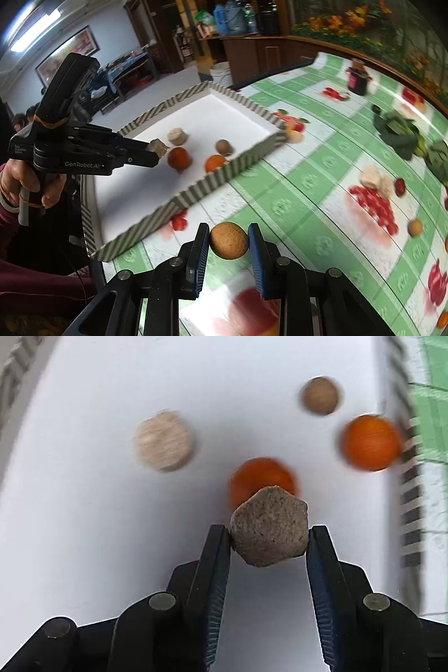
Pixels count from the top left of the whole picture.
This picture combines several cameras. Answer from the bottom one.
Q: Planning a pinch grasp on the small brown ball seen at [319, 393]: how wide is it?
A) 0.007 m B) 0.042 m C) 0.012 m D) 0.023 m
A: D
